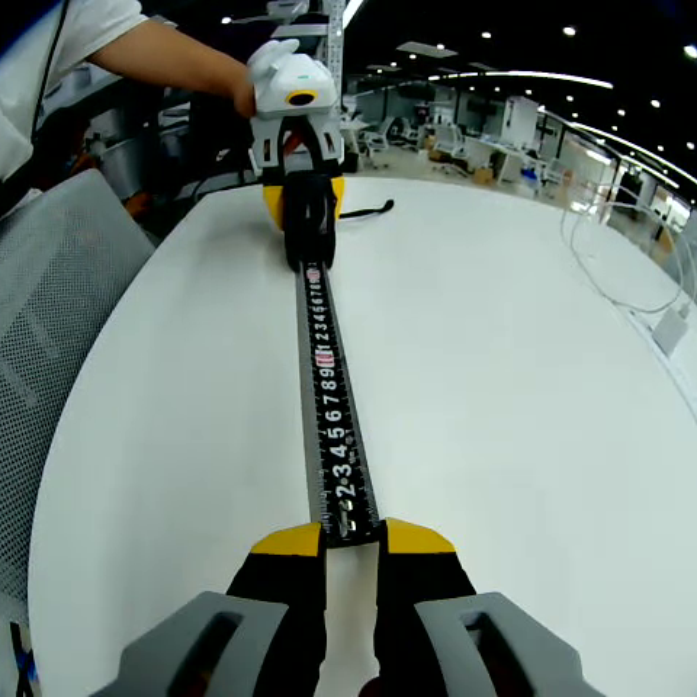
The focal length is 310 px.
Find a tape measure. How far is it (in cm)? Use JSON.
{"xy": [336, 456], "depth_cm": 13.9}
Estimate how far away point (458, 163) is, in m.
3.627
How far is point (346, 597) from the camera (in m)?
0.107
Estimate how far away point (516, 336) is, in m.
0.227
